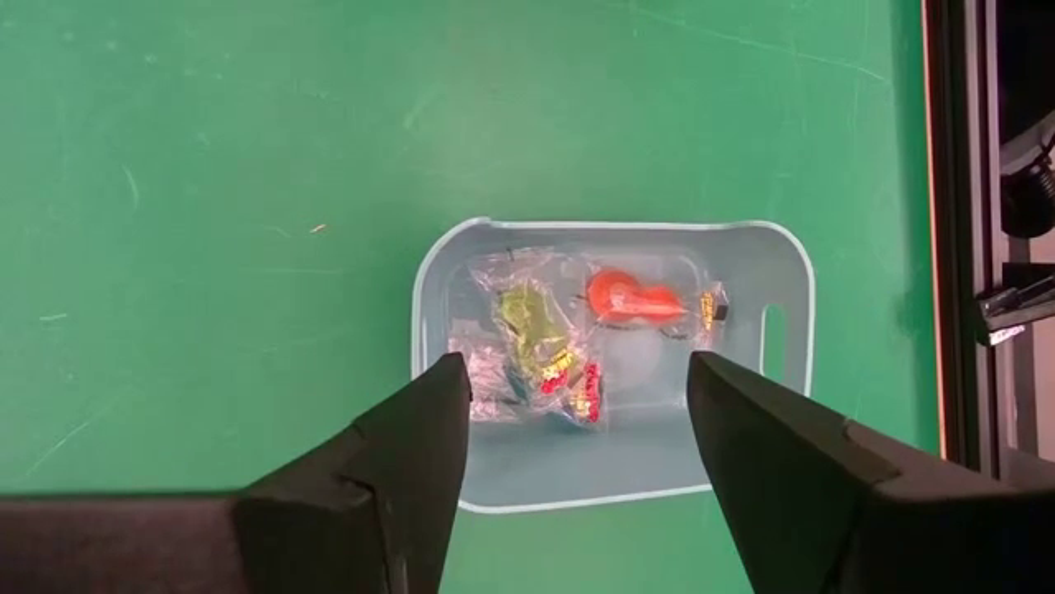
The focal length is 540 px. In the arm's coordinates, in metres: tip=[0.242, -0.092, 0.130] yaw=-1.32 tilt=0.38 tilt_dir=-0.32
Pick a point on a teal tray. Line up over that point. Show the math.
Teal tray: at (610, 231)
Going straight down, the gripper lands at: (487, 325)
Gap right in the image ≈ 0.047 m
Gap up in the image ≈ 0.040 m
Image right, in the arm's axes = (cos(yaw), sin(yaw)) = (cos(-1.32), sin(-1.32)) = (0.248, -0.969)
Image up, in the arm's axes = (-sin(yaw), cos(yaw)) = (0.969, 0.248)
Move = gap right × image right + gap up × image up = 0.047 × (0.248, -0.969) + 0.040 × (0.969, 0.248) = (0.050, -0.036) m
Target = tip + move = (0.242, -0.092) + (0.050, -0.036) = (0.292, -0.128) m
Distance to move = √(0.050² + (-0.036)²) = 0.062 m
Lined up to begin with (within 0.02 m)? 0.062 ≥ 0.02, so no
